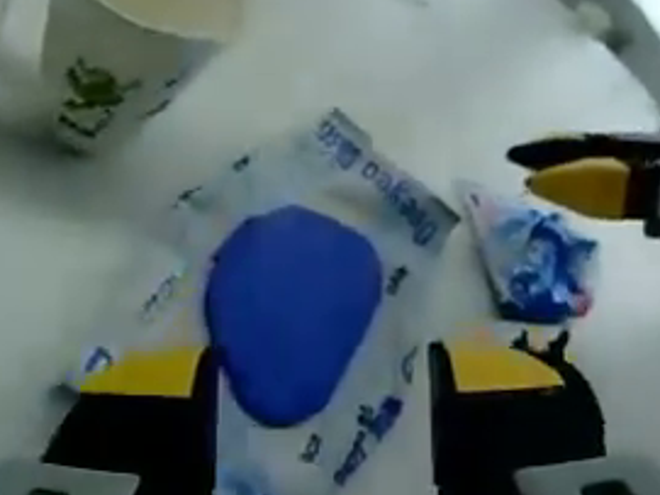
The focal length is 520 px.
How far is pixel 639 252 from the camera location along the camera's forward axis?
0.601 meters

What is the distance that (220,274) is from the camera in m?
0.198

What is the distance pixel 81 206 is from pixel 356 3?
315mm

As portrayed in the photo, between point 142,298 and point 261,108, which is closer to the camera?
point 142,298

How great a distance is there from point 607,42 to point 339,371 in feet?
8.889

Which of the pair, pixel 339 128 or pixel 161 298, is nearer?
pixel 161 298

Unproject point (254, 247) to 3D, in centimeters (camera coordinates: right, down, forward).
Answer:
(-3.1, 0.0, 21.5)

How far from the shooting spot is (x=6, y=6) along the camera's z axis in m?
0.143

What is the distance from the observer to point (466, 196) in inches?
14.29

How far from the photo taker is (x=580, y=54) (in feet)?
3.229

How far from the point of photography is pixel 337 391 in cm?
21.5

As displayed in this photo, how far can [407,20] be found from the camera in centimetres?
45.1

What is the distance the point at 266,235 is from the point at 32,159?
102mm

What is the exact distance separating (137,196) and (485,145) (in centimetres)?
32.0

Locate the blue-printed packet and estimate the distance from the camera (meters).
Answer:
(393, 196), 0.279 meters

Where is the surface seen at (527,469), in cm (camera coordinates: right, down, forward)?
(3.0, 3.6, 7.1)

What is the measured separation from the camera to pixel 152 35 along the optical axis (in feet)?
0.442
